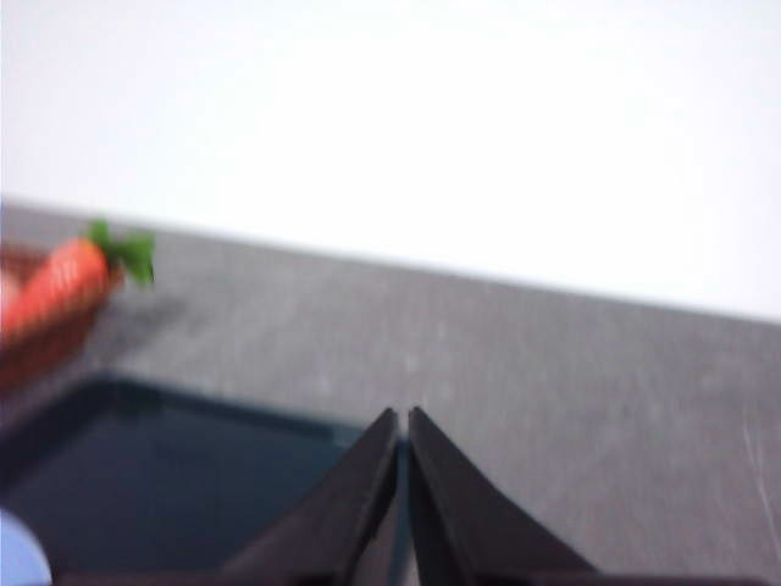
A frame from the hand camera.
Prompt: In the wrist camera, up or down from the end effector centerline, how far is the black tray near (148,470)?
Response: down: 15.5 cm

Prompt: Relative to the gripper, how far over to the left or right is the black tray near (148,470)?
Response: left: 15.6 cm

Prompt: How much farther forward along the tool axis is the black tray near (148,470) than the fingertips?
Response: 17.5 cm

